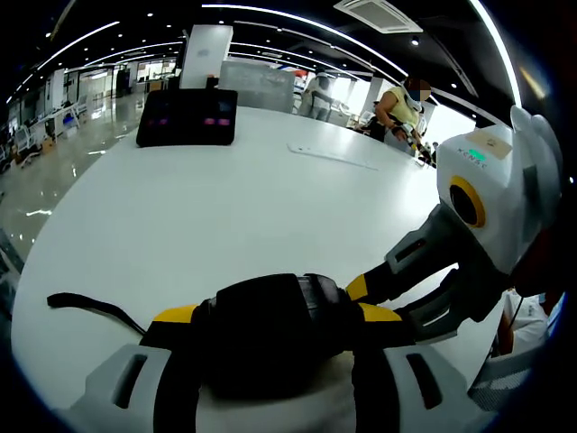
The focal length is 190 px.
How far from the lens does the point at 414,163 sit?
1045 mm

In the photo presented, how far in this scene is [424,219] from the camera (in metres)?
0.389

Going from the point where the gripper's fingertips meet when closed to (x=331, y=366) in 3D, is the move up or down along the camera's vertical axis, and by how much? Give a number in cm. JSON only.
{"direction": "down", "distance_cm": 6.4}

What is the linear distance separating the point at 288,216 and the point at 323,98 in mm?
2838

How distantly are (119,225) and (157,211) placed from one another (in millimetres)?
57

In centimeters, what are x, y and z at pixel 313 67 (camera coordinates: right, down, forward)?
(98.5, -504.3, 475.5)

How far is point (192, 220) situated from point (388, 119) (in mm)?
1533

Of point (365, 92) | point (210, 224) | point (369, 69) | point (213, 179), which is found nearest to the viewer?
point (210, 224)

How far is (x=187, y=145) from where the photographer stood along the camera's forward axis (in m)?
0.364

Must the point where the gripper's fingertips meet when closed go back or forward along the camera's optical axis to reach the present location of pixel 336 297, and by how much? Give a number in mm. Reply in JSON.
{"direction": "back", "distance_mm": 35}

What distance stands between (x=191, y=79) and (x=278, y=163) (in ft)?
17.111

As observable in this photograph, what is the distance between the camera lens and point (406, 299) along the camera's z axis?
0.192 meters

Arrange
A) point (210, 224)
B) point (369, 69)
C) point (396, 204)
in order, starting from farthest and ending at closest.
point (369, 69)
point (396, 204)
point (210, 224)

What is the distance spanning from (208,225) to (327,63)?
701.7 centimetres

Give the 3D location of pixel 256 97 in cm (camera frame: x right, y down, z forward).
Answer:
(-15.7, -71.4, 94.5)

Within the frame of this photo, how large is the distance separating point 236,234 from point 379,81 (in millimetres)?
6824

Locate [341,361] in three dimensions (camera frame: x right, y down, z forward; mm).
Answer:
(50, 123, 127)

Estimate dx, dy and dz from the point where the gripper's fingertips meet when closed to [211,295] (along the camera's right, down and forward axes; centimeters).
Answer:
(-6.8, 0.9, 3.7)

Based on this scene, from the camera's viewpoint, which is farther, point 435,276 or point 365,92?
point 365,92

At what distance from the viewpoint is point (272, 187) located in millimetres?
309

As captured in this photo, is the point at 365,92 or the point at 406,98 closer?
the point at 406,98

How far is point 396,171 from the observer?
64.5 centimetres

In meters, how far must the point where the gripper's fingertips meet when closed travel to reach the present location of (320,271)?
0.096

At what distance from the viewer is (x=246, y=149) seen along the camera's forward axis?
41.0cm

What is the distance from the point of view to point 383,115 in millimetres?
1178

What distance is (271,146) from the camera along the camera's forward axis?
462 millimetres

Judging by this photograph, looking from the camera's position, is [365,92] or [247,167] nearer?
[247,167]
